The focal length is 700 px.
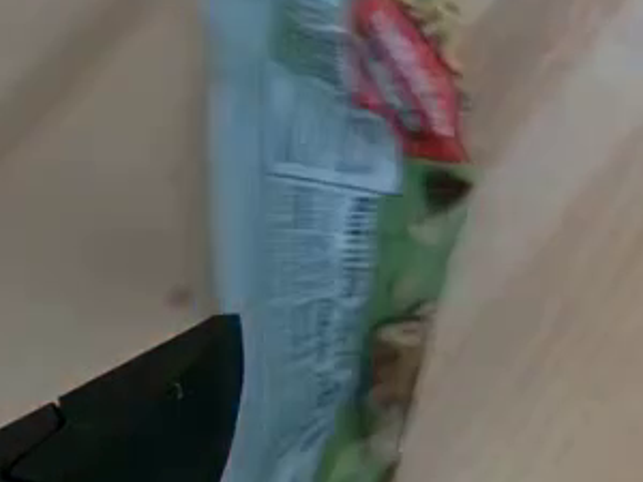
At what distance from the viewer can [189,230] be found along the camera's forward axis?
0.122 meters

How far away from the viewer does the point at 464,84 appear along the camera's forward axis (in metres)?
0.133

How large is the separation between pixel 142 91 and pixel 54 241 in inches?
1.08

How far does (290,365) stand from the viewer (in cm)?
11.7

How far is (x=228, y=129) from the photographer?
0.109 metres

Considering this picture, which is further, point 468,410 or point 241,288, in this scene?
point 468,410

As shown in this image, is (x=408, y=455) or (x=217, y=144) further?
(x=408, y=455)

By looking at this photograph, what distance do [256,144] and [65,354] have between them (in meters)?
0.048

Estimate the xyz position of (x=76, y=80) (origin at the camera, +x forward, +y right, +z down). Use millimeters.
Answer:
(110, -37, -25)

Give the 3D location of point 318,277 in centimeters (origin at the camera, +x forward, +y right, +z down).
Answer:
(11.5, 0.0, 0.6)

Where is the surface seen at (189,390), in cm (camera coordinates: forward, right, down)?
(8.9, -1.6, 1.8)

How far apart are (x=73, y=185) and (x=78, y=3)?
2.8 centimetres

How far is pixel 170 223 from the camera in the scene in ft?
0.397

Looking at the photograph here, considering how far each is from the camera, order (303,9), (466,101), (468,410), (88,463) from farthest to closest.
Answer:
1. (468,410)
2. (466,101)
3. (303,9)
4. (88,463)

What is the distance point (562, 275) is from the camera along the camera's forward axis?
156mm

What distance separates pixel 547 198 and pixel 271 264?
0.069 m

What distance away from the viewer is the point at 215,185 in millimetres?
121

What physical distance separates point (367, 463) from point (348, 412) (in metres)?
0.014

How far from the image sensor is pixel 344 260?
4.56 inches

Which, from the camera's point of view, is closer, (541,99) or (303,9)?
(303,9)

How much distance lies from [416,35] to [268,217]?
0.038m

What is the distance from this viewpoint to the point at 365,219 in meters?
0.115

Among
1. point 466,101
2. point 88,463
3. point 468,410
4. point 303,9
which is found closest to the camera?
point 88,463
